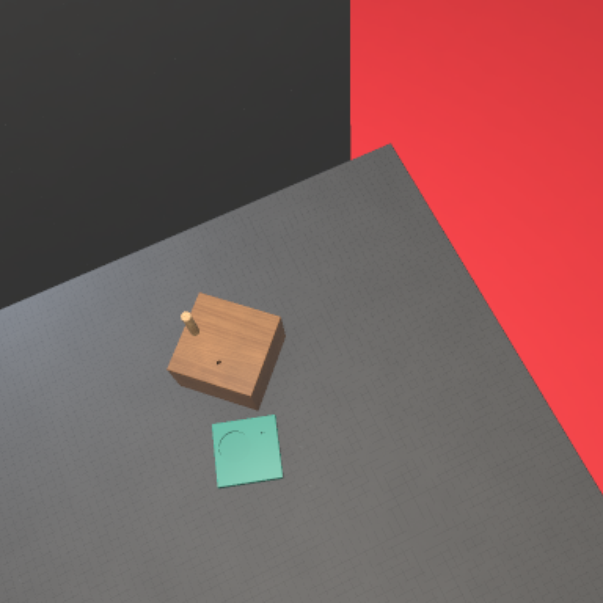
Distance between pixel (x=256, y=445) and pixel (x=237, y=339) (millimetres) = 141
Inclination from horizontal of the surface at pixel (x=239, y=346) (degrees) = 0
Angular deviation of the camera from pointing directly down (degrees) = 22
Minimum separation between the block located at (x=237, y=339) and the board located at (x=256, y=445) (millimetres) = 11
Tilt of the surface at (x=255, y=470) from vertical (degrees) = 90
